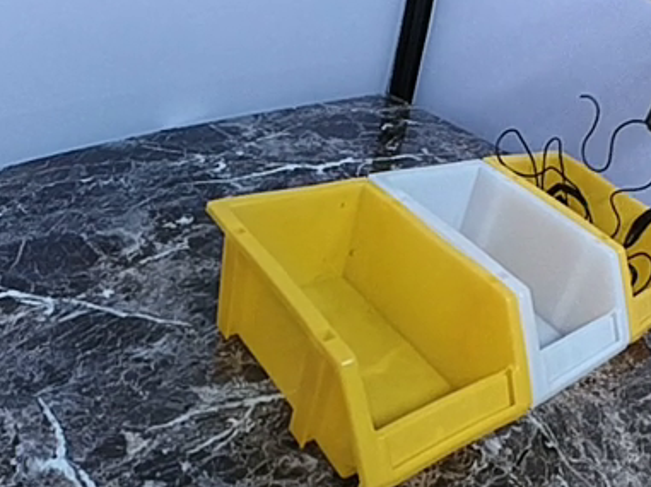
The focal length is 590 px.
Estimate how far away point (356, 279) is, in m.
0.41
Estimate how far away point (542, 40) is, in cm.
66.3
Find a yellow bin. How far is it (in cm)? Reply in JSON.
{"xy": [387, 335], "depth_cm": 37.2}
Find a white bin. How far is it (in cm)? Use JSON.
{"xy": [561, 270], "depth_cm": 37.6}
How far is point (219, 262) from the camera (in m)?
0.43
